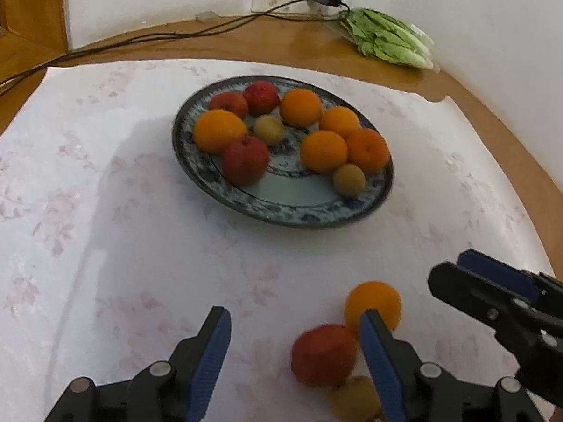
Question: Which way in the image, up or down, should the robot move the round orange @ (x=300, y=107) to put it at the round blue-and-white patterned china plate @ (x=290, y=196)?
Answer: down

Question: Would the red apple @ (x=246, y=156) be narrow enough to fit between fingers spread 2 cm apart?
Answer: no

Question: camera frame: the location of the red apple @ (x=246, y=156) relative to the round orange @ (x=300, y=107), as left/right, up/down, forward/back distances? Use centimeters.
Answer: 3.4 cm left, 5.5 cm down and 4.6 cm back

